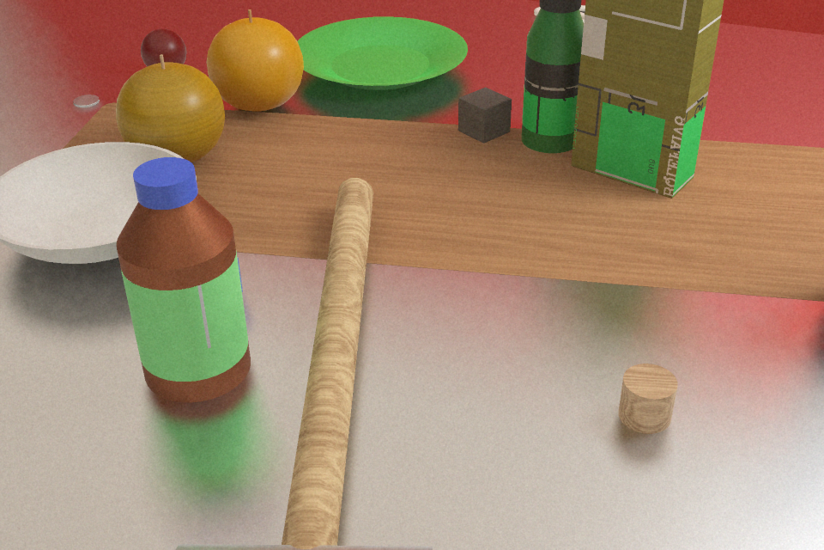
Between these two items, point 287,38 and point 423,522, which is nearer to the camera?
point 423,522

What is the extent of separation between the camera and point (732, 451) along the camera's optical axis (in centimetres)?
51.1

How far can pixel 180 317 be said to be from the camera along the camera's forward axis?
51.3 centimetres

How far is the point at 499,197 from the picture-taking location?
71.9 centimetres

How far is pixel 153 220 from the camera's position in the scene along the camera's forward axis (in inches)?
19.50

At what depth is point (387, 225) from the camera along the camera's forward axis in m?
0.690

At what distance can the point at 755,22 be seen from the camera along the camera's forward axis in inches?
44.63

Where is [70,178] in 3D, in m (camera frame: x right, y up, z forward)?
(-0.243, 0.069, 0.717)

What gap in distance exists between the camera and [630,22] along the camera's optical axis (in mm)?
669

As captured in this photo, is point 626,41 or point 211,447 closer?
point 211,447

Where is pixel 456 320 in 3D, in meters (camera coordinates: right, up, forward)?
(0.026, -0.028, 0.602)

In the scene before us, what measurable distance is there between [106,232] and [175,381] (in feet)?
0.605

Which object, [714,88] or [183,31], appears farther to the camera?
[183,31]

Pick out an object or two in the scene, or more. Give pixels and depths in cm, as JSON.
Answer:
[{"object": "bowl", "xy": [72, 201], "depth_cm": 71.0}, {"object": "cylinder", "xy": [647, 398], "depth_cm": 50.8}]

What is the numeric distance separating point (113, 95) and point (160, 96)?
17.5cm

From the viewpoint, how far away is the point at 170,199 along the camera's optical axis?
49.0cm

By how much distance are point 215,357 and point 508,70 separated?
1.544 ft

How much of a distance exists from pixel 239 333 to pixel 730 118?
47.4cm
